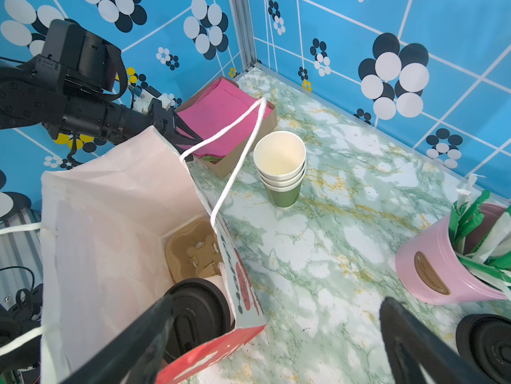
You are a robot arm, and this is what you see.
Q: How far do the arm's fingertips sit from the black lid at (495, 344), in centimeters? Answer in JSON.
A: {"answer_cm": 40.0}
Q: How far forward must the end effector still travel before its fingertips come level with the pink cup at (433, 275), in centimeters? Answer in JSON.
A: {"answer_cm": 14.9}
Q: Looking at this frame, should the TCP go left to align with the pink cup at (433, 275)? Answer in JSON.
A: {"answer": false}
